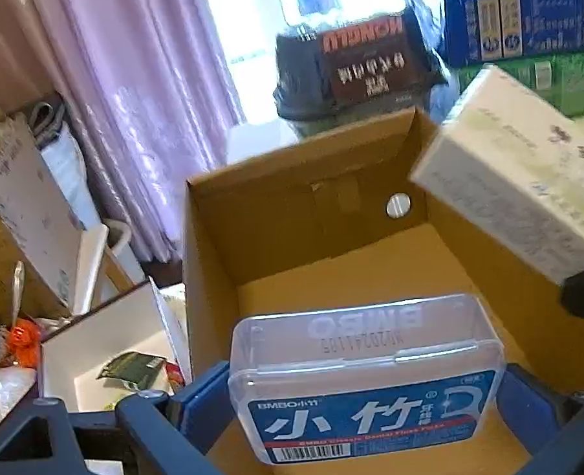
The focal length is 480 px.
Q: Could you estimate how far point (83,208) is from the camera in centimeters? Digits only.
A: 143.2
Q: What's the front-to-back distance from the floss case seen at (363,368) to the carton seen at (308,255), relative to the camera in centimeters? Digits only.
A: 33.8
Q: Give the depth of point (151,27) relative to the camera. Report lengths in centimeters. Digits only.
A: 137.4
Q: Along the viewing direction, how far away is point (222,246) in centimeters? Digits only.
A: 43.6
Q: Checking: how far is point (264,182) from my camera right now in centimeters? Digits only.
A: 40.8
